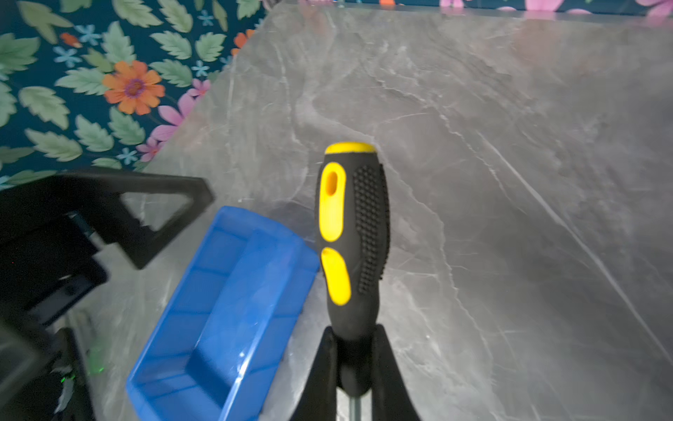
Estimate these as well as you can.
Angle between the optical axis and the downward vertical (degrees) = 32°
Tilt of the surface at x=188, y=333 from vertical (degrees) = 0°
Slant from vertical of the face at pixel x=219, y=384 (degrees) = 89°
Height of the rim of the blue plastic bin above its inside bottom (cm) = 5.8 centimeters
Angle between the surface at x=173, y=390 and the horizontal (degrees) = 86°
